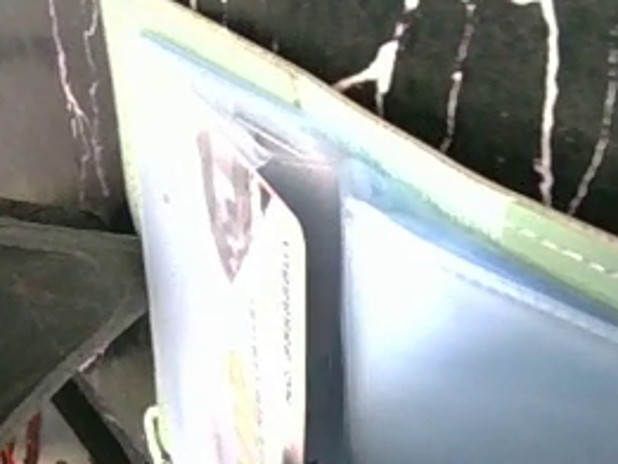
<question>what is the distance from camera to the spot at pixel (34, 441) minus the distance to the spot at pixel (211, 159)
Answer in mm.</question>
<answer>161</answer>
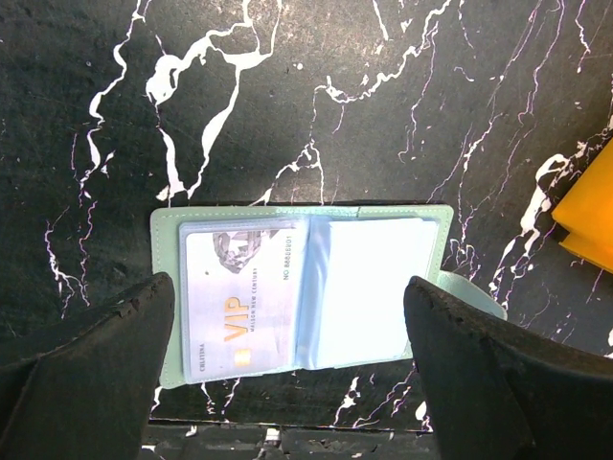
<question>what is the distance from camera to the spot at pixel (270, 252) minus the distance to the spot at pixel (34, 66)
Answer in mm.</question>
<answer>50</answer>
